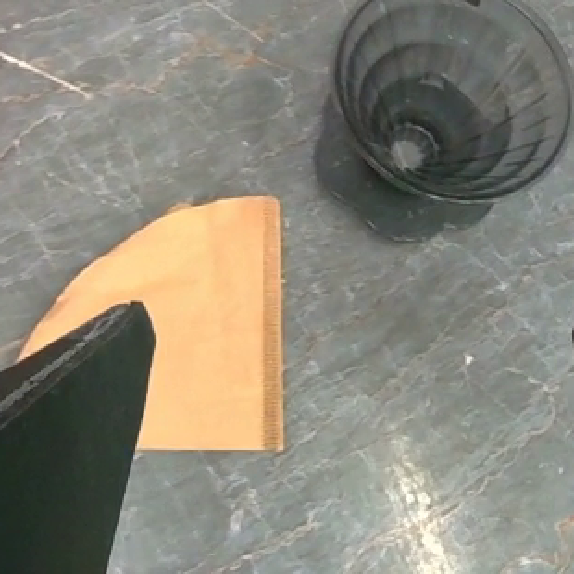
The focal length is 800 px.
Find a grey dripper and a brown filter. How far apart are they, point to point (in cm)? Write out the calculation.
Grey dripper: at (456, 84), depth ≈ 38.0 cm
Brown filter: at (197, 315), depth ≈ 35.3 cm
Offset across the image ≈ 15.8 cm
Depth offset = 38.0 - 35.3 = 2.7 cm
Total distance = √(offset across the image² + depth offset²) = √(15.8² + 2.7²) = 16.0 cm
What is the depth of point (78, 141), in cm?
37.1
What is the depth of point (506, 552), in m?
0.356
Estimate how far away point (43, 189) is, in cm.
36.0
